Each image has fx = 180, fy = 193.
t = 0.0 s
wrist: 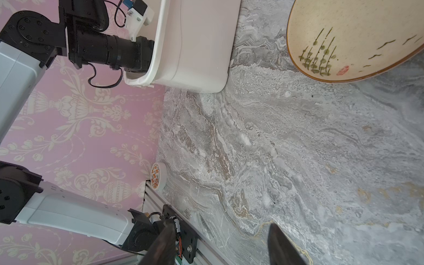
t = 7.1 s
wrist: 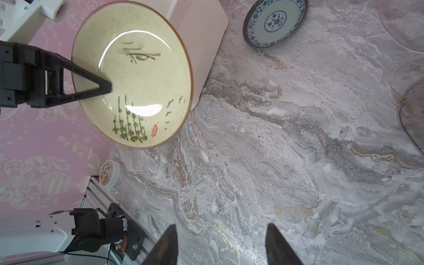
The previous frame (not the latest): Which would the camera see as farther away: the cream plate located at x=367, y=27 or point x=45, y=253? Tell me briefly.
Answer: Point x=45, y=253 lies farther out.
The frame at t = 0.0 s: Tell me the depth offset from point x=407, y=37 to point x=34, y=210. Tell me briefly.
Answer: Just about 14.2 cm.
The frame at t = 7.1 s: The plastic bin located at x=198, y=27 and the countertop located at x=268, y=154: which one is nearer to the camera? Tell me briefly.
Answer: It's the countertop.
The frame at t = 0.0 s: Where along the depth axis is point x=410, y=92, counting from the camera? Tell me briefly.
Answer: 18.7 cm, roughly.
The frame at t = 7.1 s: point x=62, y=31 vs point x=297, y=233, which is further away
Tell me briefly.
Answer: Point x=62, y=31 lies farther out.
